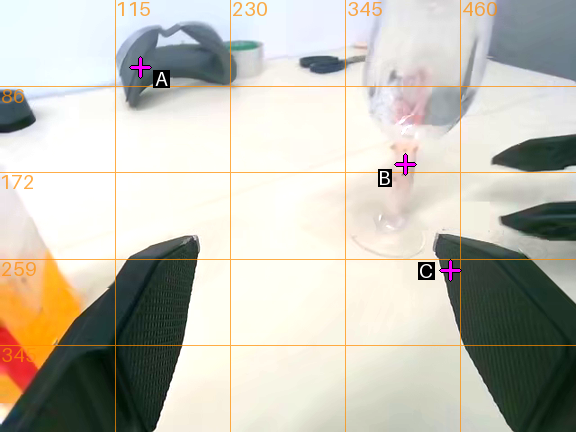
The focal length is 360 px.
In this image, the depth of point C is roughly 10 centimetres.
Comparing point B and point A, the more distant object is point A.
